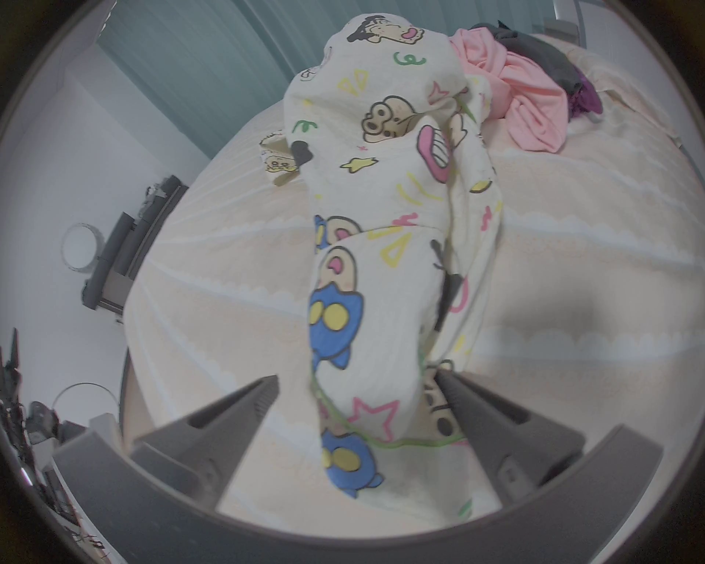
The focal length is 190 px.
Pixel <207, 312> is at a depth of 17.9 centimetres.
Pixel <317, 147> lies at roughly 11.7 centimetres from the camera.
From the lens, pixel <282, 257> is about 16.2 centimetres away.
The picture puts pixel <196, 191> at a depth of 53.9 centimetres.
